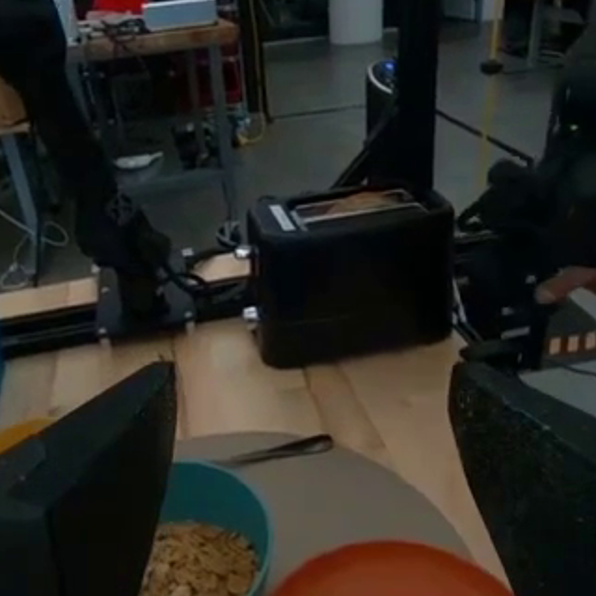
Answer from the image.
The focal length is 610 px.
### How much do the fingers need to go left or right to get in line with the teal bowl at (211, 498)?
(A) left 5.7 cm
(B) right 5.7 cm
(A) left 5.7 cm

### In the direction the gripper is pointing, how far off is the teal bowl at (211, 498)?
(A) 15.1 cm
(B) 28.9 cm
(B) 28.9 cm

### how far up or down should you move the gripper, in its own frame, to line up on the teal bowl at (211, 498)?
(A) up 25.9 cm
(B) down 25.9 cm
(B) down 25.9 cm

